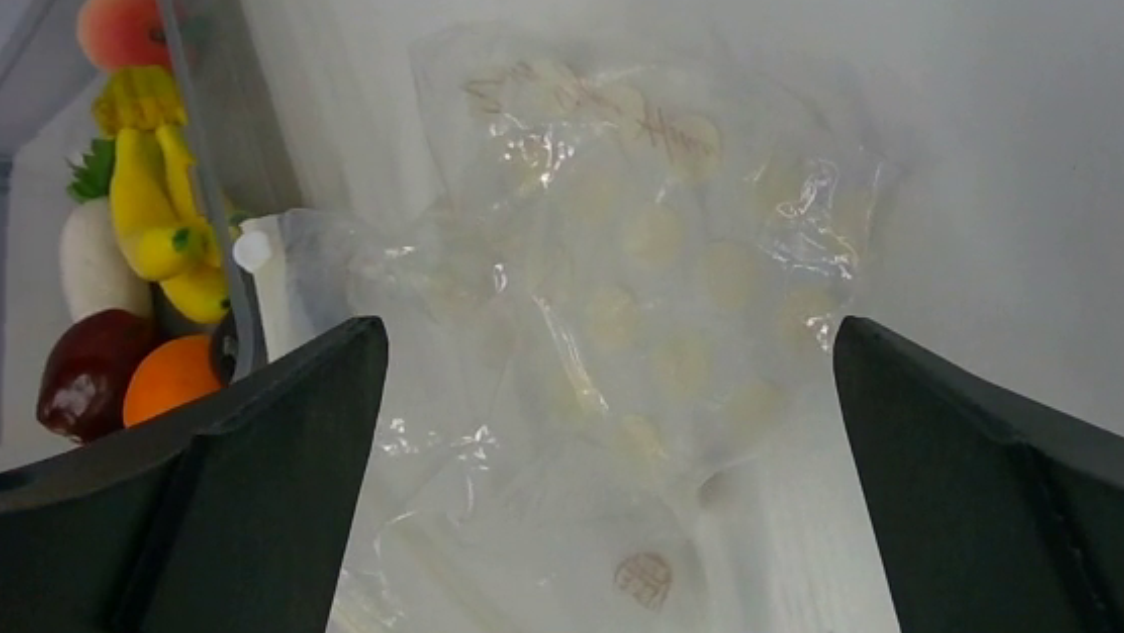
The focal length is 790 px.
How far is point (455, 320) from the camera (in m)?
0.41
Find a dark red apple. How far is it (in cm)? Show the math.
Pixel: (94, 358)
Edge pixels: (67, 435), (119, 310)
Size in the image = sqrt((119 - 67)**2 + (435 - 310)**2) = 135 px
Actual size ~ 8.1 cm
Depth = focal length * actual size / size in the image = 790 * 8.1 / 135 = 47.4 cm
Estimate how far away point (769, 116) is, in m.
0.33
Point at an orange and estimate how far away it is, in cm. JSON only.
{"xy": [174, 377], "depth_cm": 43.3}
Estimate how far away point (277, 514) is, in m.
0.10
